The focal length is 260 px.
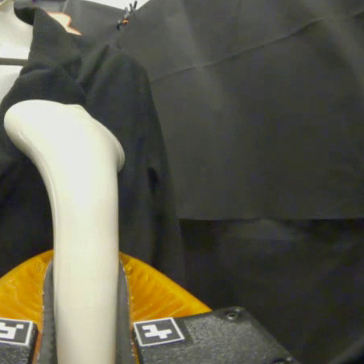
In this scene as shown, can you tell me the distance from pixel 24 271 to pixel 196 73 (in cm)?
55.3

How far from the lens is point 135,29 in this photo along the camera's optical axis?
0.639 meters

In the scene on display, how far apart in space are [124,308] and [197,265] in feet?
1.672

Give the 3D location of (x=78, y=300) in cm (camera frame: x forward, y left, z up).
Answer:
(9.3, 3.8, -5.9)

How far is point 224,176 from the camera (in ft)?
1.704

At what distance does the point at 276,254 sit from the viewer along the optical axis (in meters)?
0.452

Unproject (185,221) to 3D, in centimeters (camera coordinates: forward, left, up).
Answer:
(59.2, -1.0, -10.1)

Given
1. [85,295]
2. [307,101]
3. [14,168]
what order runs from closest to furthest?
[85,295], [14,168], [307,101]

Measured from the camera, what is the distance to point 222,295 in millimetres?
520

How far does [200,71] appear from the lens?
1.730 ft

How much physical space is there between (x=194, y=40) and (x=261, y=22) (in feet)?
0.590

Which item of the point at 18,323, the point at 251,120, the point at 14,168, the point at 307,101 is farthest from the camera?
the point at 251,120

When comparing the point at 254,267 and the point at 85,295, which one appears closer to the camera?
the point at 85,295

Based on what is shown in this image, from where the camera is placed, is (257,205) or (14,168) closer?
(14,168)

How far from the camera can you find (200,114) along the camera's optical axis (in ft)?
1.788

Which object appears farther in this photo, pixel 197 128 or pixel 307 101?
pixel 197 128

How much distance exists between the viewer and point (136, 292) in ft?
0.338

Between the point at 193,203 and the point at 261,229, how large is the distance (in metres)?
0.171

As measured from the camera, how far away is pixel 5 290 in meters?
0.080

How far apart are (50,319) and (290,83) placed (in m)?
0.492

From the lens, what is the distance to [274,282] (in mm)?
446

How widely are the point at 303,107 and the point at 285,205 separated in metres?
0.194

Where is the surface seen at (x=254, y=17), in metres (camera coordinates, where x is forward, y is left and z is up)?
(0.424, -0.190, 0.368)
